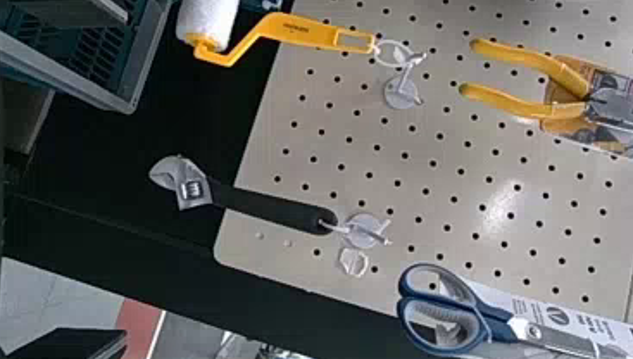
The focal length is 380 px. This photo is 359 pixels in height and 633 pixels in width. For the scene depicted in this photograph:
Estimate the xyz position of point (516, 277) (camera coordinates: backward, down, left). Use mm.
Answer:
(-360, 94, -192)

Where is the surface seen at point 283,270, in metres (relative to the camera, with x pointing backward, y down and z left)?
(-0.362, 0.087, 0.032)

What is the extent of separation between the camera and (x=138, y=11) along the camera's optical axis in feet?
1.20

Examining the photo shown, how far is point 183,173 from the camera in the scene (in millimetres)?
288

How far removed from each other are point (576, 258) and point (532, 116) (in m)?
0.17

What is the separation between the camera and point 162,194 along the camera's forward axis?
0.42 meters

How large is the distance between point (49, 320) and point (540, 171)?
2109 mm

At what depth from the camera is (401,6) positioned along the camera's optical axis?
392mm

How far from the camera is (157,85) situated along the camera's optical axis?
1.422ft

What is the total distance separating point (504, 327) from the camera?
0.27 metres

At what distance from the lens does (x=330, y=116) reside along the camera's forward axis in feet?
1.24

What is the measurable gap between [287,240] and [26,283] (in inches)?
66.18

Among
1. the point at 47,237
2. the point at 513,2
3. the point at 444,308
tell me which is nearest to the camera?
the point at 444,308

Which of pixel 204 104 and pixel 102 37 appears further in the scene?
pixel 204 104

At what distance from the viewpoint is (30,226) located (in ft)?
1.39

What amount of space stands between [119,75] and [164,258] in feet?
0.65

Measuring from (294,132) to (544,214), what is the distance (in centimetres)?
26.0

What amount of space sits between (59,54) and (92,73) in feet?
0.13

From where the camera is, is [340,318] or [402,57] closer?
[402,57]

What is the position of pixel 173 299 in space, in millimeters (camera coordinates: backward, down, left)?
(-406, 130, 156)

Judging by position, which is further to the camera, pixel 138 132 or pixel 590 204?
pixel 138 132

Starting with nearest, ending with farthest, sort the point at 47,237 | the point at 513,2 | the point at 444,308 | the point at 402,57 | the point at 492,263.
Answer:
the point at 444,308 → the point at 402,57 → the point at 492,263 → the point at 513,2 → the point at 47,237

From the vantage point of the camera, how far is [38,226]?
0.42 meters
